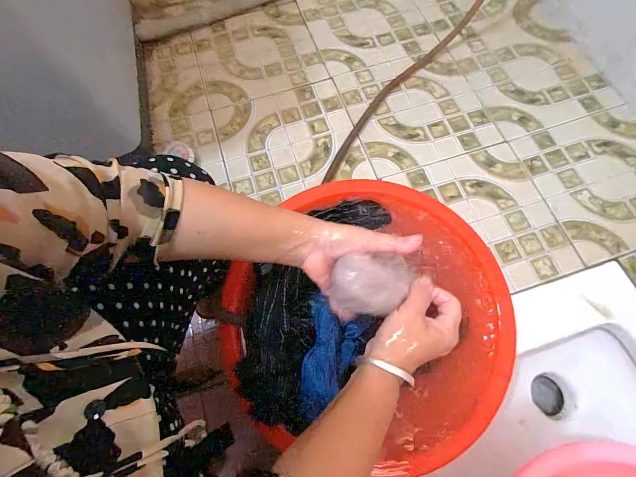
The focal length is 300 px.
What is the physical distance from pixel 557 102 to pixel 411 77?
0.33 m

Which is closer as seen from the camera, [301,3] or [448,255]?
[448,255]

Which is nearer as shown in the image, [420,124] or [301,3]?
[420,124]

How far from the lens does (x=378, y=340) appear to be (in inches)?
11.77

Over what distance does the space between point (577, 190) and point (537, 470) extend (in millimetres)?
530

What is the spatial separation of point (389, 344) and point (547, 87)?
0.77 meters

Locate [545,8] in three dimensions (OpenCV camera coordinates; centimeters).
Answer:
(60.2, -60.7, 80.5)

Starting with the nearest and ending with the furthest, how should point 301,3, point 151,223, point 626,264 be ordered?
point 151,223 → point 626,264 → point 301,3

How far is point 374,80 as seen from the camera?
73.0 centimetres

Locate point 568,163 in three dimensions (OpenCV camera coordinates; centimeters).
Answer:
(53.2, -15.9, 64.6)

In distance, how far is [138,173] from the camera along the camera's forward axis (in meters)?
0.28

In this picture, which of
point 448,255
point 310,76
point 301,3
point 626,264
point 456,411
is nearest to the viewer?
point 456,411

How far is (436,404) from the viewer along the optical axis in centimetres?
41.2

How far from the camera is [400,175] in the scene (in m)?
0.65

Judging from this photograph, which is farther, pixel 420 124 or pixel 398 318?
pixel 420 124

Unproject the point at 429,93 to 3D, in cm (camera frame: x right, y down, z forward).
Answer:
(26.1, -34.2, 71.6)

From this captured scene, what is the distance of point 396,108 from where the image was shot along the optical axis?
2.290ft

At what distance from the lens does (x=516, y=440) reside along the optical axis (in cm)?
58.1

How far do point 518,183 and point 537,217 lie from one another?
0.268 feet

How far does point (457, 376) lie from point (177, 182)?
1.422 ft

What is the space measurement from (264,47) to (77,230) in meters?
0.76

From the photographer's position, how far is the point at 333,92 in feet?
2.38

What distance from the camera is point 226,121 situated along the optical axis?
71.0 cm
